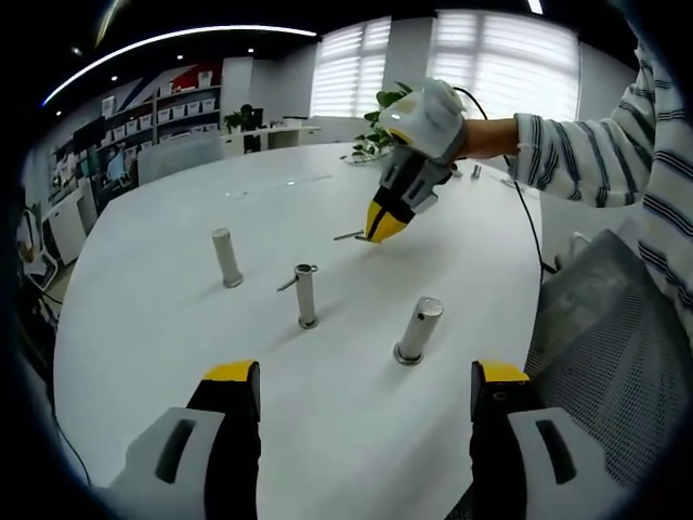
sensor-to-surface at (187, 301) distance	20.2 centimetres.
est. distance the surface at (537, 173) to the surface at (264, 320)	34.1 centimetres.
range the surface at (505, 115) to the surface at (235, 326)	264.7 centimetres.
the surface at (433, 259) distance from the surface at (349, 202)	22.7 centimetres.
